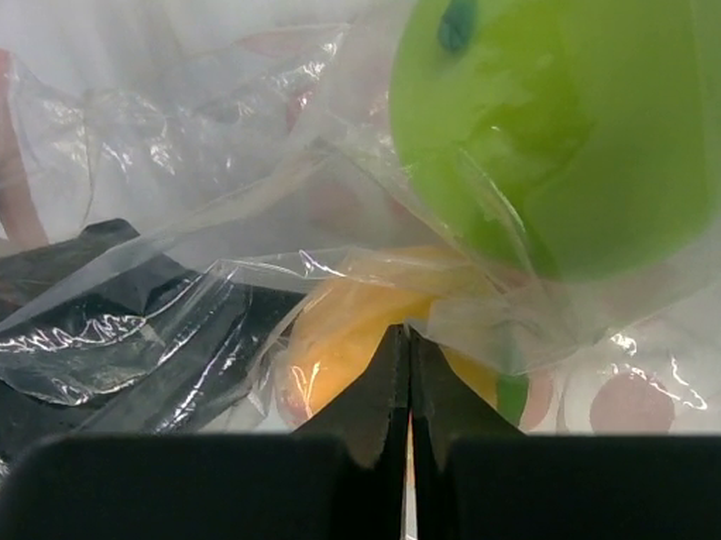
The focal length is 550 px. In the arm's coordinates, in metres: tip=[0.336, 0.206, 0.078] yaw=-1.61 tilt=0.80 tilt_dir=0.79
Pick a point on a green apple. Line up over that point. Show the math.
Green apple: at (582, 92)
Spot straight below the gripper: (521, 270)
Error right in the picture ≈ 0.023 m
Error up in the picture ≈ 0.062 m
Picture right, in the arm's axes = (cos(yaw), sin(yaw)) = (cos(-1.61), sin(-1.61)) = (-0.039, -0.999)
Picture up, in the arm's axes = (-sin(yaw), cos(yaw)) = (0.999, -0.039)
Move = error right × picture right + error up × picture up = 0.023 × (-0.039, -0.999) + 0.062 × (0.999, -0.039) = (0.061, -0.025) m
Target = tip + move = (0.336, 0.206) + (0.061, -0.025) = (0.397, 0.181) m
Distance to move = √(0.061² + (-0.025)²) = 0.066 m
Lined up already (within 0.02 m)? 0.066 ≥ 0.02, so no
